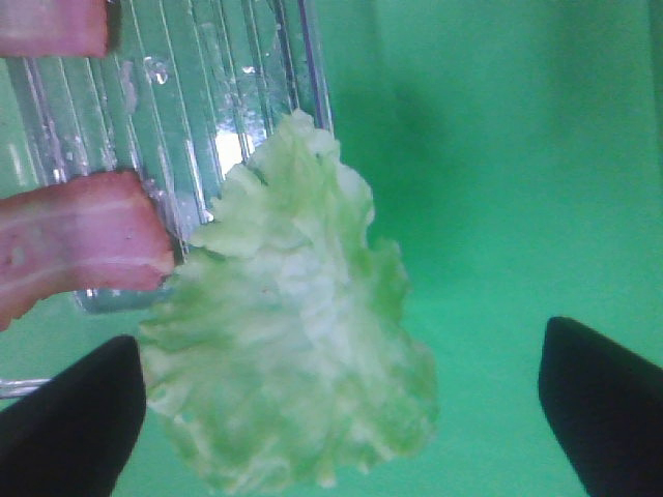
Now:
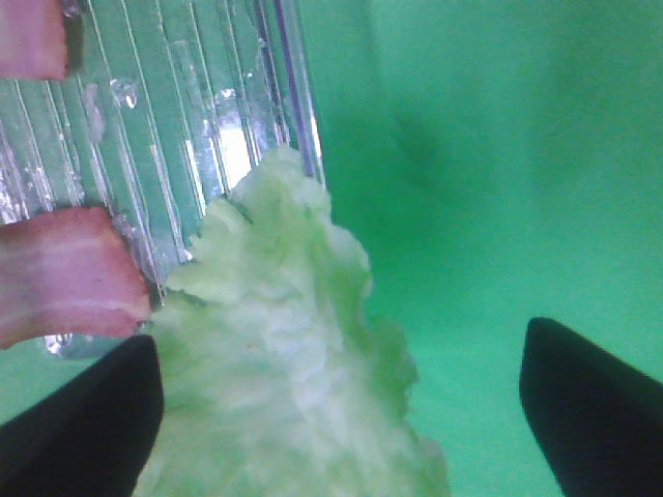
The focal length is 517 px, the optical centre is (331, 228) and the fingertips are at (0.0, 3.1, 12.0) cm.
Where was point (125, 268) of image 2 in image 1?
[152, 227]
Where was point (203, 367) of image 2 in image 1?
[223, 309]
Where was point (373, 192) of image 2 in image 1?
[376, 160]
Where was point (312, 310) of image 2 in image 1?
[321, 252]
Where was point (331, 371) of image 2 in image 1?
[338, 302]
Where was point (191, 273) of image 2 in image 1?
[211, 232]
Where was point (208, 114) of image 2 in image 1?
[230, 89]
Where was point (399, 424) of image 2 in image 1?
[395, 332]
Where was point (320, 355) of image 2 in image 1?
[328, 291]
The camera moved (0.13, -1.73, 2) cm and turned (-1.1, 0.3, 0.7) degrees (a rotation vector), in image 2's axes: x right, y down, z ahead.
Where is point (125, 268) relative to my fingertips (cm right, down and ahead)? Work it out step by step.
Match in image 1: (152, 227)
Lens distortion: small
With the camera's turn undone = (152, 227) rotated by (1.1, -0.3, -0.7) degrees = (149, 219)
Disparity in y = 219 - 268 = -49 px
Pixels from centre = 219 - 228 = -9 px
Depth = (focal length * move down - pixels from centre * move ahead) / disparity = (517 * (-1.73) - (-9) * 2) / (-49) = (-894.41 - (-18)) / (-49) = -876.41 / (-49) = 17.9 cm
Right of the camera = (x - centre x) * depth / focal length = (125 - 331) * 17.9 / 517 = -7.1 cm
Down from the camera = (y - centre y) * depth / focal length = (268 - 228) * 17.9 / 517 = 1.4 cm
Offset = (right, down, depth) - fingertips = (-7.1, 1.4, 17.9) - (0.0, 3.1, 12.0) = (-7.1, -1.7, 5.9) cm
If I closed now, would that point be between the fingertips? no
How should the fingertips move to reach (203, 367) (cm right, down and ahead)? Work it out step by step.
Match in image 1: (223, 309)
Lens distortion: small
With the camera's turn undone = (223, 309) rotated by (1.1, -0.3, -0.7) degrees = (221, 300)
Disparity in y = 300 - 367 = -67 px
Pixels from centre = 300 - 228 = 72 px
Depth = (focal length * move down - pixels from centre * move ahead) / disparity = (517 * (-1.73) - 72 * 2) / (-67) = (-894.41 - 144) / (-67) = -1038.41 / (-67) = 15.5 cm
Right of the camera = (x - centre x) * depth / focal length = (203 - 331) * 15.5 / 517 = -3.8 cm
Down from the camera = (y - centre y) * depth / focal length = (367 - 228) * 15.5 / 517 = 4.2 cm
Offset = (right, down, depth) - fingertips = (-3.8, 4.2, 15.5) - (0.0, 3.1, 12.0) = (-3.8, 1.1, 3.5) cm
If I closed now, would that point be between the fingertips? no
